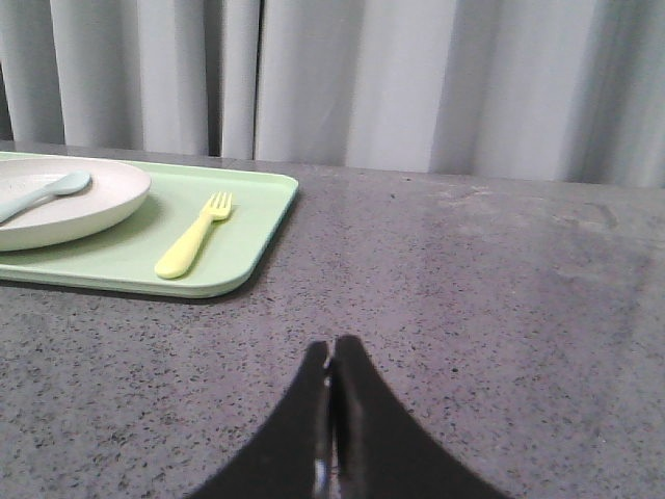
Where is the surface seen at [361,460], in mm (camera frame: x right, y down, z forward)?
(4, 30, 69)

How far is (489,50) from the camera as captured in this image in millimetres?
605

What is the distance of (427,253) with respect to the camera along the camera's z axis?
41.9 centimetres

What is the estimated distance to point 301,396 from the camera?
0.087 meters

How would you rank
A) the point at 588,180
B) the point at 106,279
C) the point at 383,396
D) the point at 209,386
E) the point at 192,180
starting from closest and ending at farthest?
the point at 383,396 → the point at 209,386 → the point at 106,279 → the point at 192,180 → the point at 588,180

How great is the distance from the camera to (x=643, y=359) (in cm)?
29.6

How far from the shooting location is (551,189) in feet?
2.007

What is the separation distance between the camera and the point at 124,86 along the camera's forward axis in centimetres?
68.2

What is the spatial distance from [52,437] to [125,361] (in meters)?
0.055

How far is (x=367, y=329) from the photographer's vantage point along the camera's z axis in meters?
0.308

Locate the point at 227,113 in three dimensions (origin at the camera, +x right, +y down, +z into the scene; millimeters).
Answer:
(-131, -158, 655)

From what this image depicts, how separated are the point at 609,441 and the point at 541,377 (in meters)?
0.046

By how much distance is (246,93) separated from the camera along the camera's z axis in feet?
2.108

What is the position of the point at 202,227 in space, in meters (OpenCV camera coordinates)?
(-0.107, -0.009, 0.428)

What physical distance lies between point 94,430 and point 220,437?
0.180 feet

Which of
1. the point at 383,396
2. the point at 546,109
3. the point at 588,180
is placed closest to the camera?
the point at 383,396

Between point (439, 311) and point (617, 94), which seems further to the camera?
point (617, 94)

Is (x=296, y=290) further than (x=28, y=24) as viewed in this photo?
No

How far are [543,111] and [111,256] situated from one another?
1.673ft

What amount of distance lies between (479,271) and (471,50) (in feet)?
1.078

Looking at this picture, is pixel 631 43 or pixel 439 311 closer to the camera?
pixel 439 311

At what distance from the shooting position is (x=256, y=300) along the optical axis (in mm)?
333

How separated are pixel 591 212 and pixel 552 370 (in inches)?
12.40
